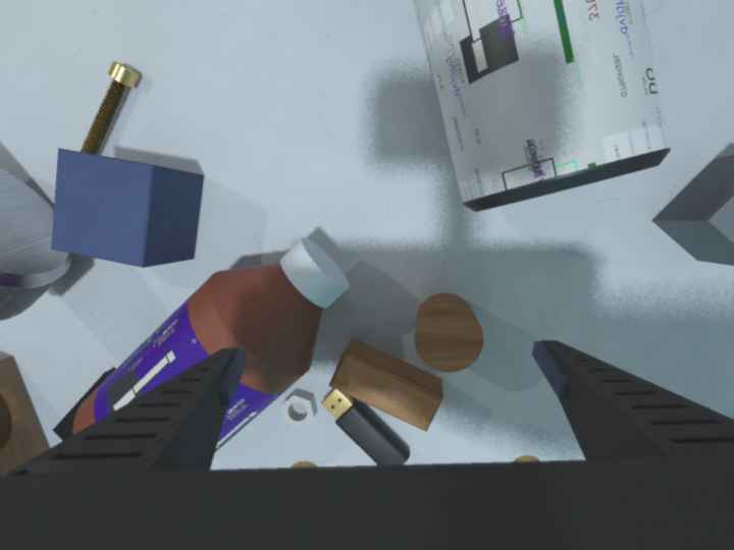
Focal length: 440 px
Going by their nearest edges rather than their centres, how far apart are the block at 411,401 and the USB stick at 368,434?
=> 8 millimeters
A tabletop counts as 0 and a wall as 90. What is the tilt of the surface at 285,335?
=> 46 degrees
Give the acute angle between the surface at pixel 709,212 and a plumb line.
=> 1 degree
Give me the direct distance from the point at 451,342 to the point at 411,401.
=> 35 millimeters
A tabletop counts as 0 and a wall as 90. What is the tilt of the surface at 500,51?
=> 29 degrees
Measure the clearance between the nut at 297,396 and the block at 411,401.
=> 21 millimeters
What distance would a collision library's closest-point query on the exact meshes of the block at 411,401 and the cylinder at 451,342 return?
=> 13 millimeters
